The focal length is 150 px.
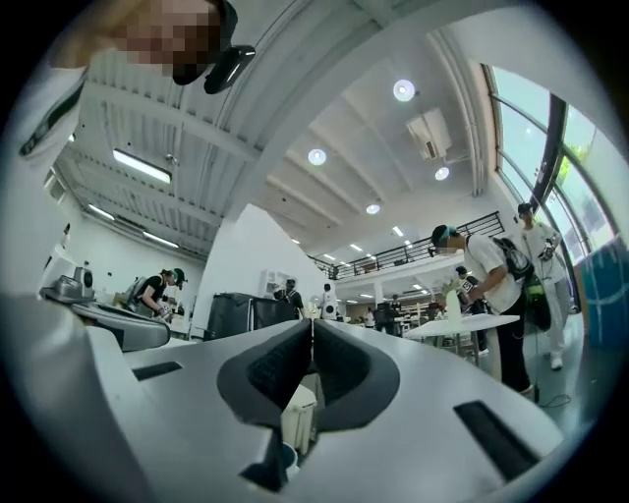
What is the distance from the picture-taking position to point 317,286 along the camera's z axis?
15.560 ft

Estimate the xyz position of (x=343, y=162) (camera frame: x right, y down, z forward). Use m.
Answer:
(1.001, -3.120, 4.895)

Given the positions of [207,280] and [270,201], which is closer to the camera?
[207,280]

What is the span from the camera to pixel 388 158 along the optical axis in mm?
4425

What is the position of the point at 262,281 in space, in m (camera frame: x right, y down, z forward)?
(-1.240, 0.771, 3.327)

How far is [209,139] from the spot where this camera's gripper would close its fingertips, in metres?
2.055

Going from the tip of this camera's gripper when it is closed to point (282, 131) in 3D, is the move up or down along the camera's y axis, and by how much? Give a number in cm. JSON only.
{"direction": "up", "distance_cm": 115.9}

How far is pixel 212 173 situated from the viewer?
181.3cm

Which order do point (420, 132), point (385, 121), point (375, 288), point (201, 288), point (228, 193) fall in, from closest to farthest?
1. point (201, 288)
2. point (228, 193)
3. point (420, 132)
4. point (385, 121)
5. point (375, 288)

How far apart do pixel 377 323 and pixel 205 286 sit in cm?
323.4

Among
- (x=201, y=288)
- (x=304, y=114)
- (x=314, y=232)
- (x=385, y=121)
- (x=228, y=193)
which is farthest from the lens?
(x=314, y=232)

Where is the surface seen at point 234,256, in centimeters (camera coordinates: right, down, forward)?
(-167.0, 17.0, 282.2)

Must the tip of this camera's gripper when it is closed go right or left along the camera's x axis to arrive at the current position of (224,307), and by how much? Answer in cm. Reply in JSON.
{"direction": "left", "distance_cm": 120.6}

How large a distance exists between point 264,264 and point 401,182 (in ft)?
19.100

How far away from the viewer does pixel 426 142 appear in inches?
108.82

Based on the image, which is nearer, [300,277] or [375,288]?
[300,277]

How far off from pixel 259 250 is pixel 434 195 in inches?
249.77

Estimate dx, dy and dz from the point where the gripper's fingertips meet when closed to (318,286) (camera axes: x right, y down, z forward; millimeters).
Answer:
(108, 1185, 4661)

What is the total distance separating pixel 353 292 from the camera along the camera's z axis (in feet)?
22.140

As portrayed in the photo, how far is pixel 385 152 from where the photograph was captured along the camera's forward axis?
4.264 metres

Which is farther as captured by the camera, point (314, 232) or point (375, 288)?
point (314, 232)

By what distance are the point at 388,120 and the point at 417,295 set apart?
21.380 feet

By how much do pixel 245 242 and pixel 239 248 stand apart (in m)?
0.224

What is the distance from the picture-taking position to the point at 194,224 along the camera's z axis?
305.3 cm

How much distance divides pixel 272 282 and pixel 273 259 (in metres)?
0.628

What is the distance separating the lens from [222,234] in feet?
7.984

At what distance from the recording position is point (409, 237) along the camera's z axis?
5.577 meters
